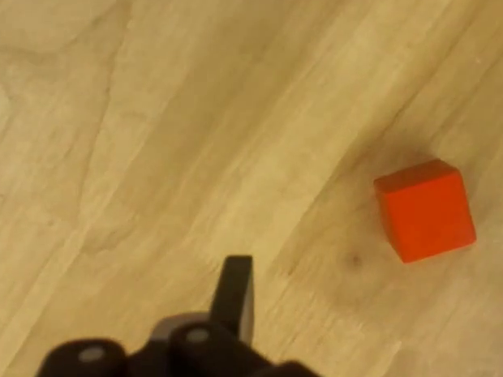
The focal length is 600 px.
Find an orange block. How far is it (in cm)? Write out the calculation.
Pixel: (422, 198)
Endpoints: (412, 167), (438, 253)
Span in the image = √((438 - 412)² + (253 - 167)²) = 90 px
Real span ≈ 3.8 cm
Distance = focal length · real span / span in the image = 600 · 3.8 / 90 = 25.3 cm
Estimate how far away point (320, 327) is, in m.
0.286
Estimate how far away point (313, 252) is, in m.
0.276
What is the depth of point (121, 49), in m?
0.252
